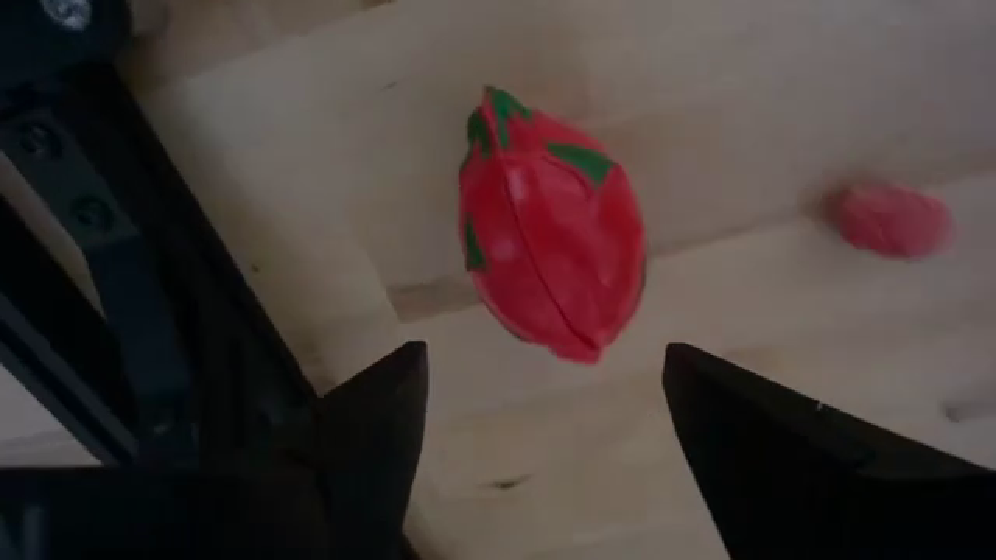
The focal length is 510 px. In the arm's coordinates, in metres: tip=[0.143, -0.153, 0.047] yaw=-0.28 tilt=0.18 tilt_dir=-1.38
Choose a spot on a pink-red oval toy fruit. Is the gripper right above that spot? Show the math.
Pink-red oval toy fruit: at (551, 226)
Going straight down, the gripper lands at: (539, 339)
Gap right in the picture: about 0.002 m
Gap up in the picture: about 0.029 m
Picture right, in the arm's axes = (cos(yaw), sin(yaw)) = (cos(-0.28), sin(-0.28)) = (0.961, -0.276)
Picture up, in the arm's axes = (-sin(yaw), cos(yaw)) = (0.276, 0.961)
Move = gap right * picture right + gap up * picture up = 0.002 * (0.961, -0.276) + 0.029 * (0.276, 0.961) = (0.010, 0.027) m
New position = tip + move = (0.143, -0.153) + (0.010, 0.027) = (0.153, -0.126) m
Distance to move = sqrt(0.010^2 + 0.027^2) = 0.029 m
Lined up (within 0.02 m)? 0.029 >= 0.02, so no
